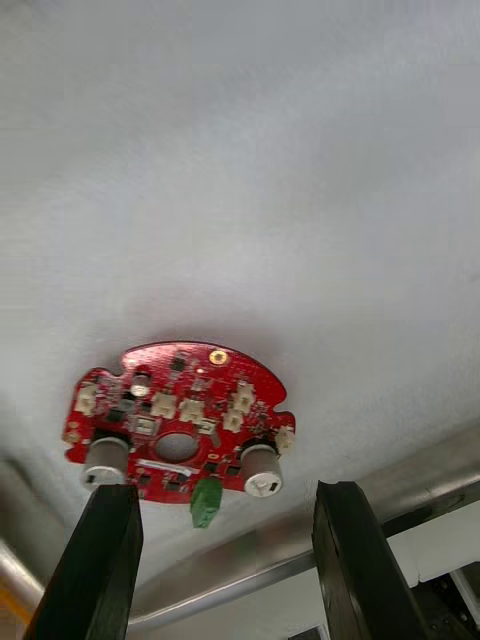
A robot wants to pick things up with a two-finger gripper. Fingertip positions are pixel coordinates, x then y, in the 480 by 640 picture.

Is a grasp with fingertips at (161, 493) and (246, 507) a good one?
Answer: Yes

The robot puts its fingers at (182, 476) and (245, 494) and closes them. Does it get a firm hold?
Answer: No

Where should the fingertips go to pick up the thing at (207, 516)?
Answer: [[171, 489], [235, 507]]

